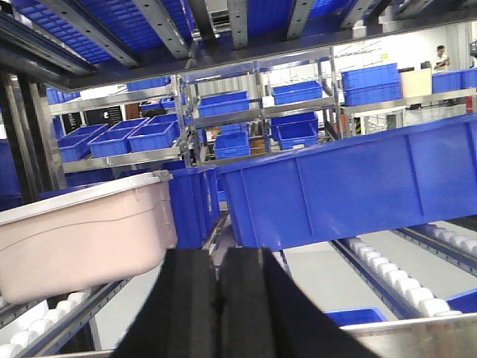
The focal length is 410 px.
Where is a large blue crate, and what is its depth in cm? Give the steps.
Pixel: (345, 186)
Edges: (346, 138), (365, 233)
Size in pixels = sqrt((365 - 346)^2 + (233 - 138)^2) = 97 px
Physical size ≈ 16.6 cm
Distance = focal length * physical size / size in pixels = 410 * 16.6 / 97 = 70.2 cm
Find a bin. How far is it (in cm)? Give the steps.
Pixel: (73, 231)
Edges: (66, 193), (91, 286)
Size in pixels = sqrt((91 - 66)^2 + (286 - 193)^2) = 96 px
Physical size ≈ 14.6 cm
Distance = focal length * physical size / size in pixels = 410 * 14.6 / 96 = 62.4 cm
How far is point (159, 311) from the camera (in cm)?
8.8
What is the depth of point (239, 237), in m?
0.728
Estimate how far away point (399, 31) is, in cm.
105.7
